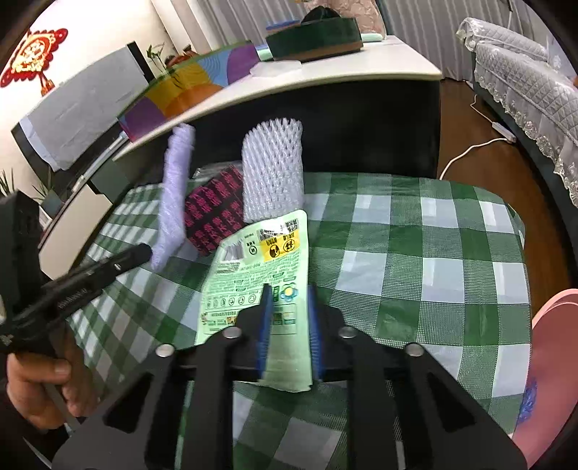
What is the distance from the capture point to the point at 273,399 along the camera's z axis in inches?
4.25

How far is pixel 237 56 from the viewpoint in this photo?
29.5 cm

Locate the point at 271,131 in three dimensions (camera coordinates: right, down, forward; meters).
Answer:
(-0.015, -0.091, 0.175)

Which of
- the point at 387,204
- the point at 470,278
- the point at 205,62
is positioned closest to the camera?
the point at 470,278

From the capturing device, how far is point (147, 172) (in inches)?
14.00

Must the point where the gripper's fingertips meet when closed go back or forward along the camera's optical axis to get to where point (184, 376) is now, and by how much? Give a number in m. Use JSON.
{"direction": "back", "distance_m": 0.066}

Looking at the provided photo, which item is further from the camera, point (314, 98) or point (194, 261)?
point (194, 261)

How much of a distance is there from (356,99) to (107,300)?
36.7 cm

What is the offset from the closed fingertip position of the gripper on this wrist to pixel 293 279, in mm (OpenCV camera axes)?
(2, -10, 10)

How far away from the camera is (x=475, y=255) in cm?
11.5

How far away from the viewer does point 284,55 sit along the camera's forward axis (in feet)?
0.77

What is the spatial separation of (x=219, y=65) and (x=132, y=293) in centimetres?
36.0

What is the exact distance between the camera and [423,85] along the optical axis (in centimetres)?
10.8

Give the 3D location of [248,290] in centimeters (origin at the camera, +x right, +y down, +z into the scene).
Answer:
(-2.7, 3.6, 14.6)

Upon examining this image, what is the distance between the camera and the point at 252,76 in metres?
0.28

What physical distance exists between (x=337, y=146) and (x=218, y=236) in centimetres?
13.5

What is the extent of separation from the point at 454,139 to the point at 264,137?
0.90 meters

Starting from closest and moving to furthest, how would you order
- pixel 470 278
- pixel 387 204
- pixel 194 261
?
pixel 470 278 → pixel 387 204 → pixel 194 261

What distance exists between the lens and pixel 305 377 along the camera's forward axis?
0.11 m

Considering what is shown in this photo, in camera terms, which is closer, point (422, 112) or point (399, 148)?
point (422, 112)

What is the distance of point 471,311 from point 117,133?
1.72m

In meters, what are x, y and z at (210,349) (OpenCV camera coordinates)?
(-0.027, 0.039, 0.067)

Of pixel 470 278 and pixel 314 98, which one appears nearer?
pixel 470 278

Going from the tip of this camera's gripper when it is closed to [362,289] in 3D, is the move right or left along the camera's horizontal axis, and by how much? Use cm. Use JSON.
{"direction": "right", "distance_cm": 4.6}

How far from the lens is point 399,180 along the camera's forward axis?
0.588ft

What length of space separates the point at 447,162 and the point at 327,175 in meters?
0.66

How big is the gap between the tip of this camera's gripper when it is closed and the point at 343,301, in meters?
0.04
